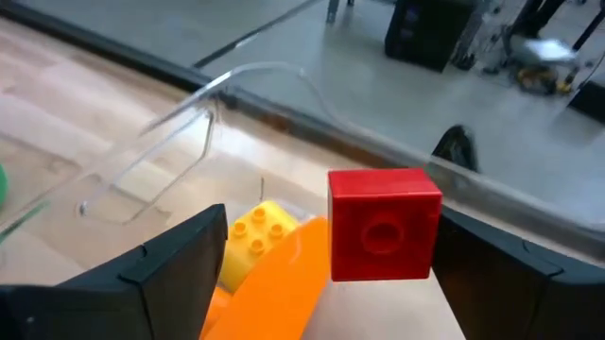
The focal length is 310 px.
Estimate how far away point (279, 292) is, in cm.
15.4
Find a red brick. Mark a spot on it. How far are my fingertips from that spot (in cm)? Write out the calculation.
Where the fingertips would meet: at (330, 219), depth ≈ 10.9 cm
Red brick: at (384, 225), depth ≈ 8.6 cm
Ahead = object depth - fingertip depth = 8.6 - 10.9 = -2.3 cm
Right of the fingertips ≈ 1.3 cm
Down from the fingertips ≈ -0.2 cm
Straight-line distance = √(ahead² + right² + down²) = √((-2.3)² + 1.3² + (-0.2)²) = 2.6 cm
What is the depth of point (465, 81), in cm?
228.4
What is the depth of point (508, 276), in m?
0.067
